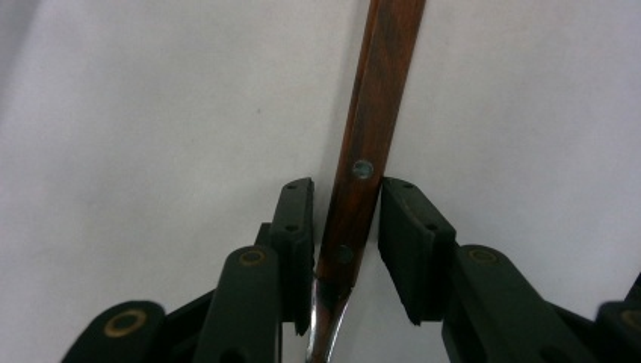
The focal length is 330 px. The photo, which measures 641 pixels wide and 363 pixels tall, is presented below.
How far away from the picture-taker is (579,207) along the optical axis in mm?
112

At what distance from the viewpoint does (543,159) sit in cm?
11.0

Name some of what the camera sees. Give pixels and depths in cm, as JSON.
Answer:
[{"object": "riveted wooden handle", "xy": [378, 91], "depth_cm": 8.6}]

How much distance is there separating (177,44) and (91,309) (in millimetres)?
93

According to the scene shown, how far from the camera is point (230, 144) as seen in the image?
0.107 meters

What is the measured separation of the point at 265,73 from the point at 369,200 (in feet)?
0.177

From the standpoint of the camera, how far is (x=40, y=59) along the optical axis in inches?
4.10

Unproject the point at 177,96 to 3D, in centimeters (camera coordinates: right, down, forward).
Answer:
(-4.6, -2.8, 10.6)

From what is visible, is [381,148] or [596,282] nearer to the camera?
[381,148]

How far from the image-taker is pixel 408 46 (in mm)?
85

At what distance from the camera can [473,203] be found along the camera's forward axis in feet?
0.363

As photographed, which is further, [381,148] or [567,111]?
[567,111]

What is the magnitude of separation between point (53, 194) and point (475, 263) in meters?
0.127

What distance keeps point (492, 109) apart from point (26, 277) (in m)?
0.165

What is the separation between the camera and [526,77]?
10.8cm

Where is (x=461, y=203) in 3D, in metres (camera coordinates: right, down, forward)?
(0.048, 0.007, 0.110)

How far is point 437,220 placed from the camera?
2.83 inches
